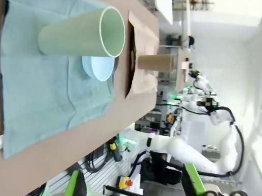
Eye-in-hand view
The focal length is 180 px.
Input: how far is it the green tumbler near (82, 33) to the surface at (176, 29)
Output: Approximately 4.56m
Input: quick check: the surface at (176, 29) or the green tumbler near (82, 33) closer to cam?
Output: The green tumbler near (82, 33)
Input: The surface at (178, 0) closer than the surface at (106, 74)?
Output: No
